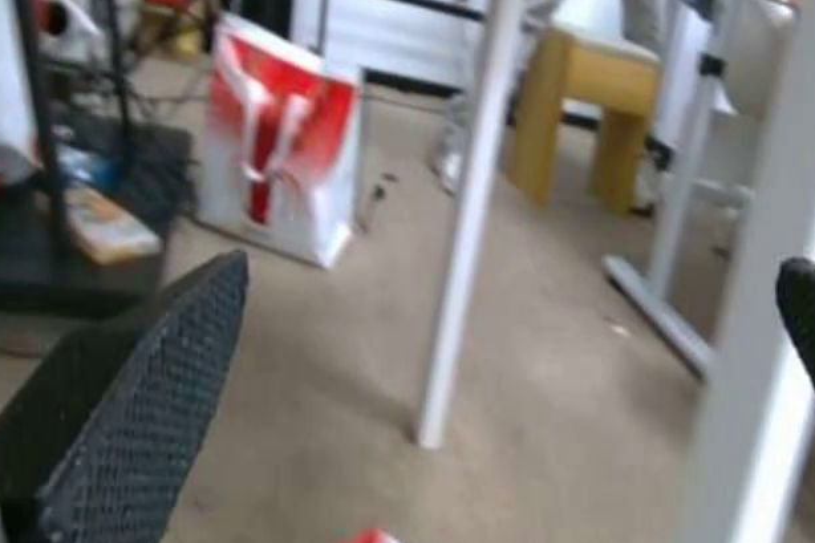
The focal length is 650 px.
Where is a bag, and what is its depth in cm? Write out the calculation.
Position in the image: (282, 117)
Endpoints: (204, 133), (359, 149)
Apparent span = sqrt((359 - 204)^2 + (149 - 133)^2) = 156 px
Real span: about 30.5 cm
Distance = focal length * real span / apparent span = 650 * 30.5 / 156 = 127.1 cm
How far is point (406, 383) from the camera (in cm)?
104.2
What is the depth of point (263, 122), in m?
1.237
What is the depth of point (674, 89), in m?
3.014
